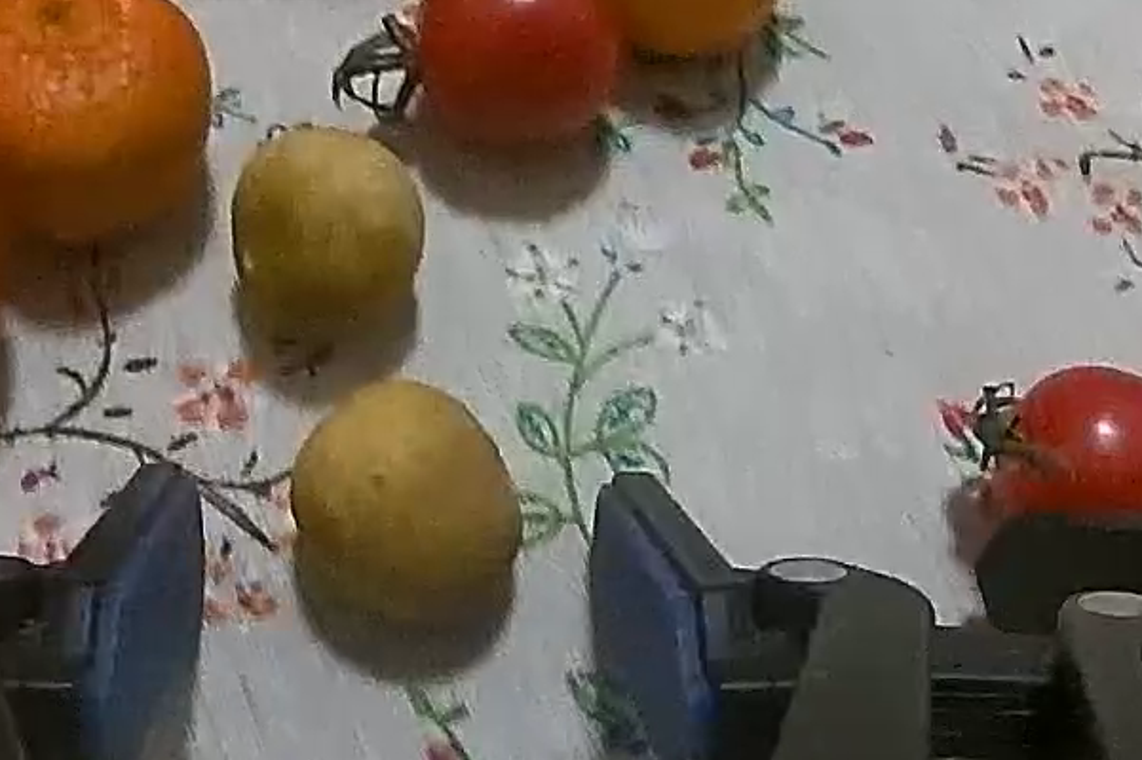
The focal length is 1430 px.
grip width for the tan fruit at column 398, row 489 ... 2.3 centimeters
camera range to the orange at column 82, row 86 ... 17.0 centimeters
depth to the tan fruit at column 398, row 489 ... 14.4 centimeters
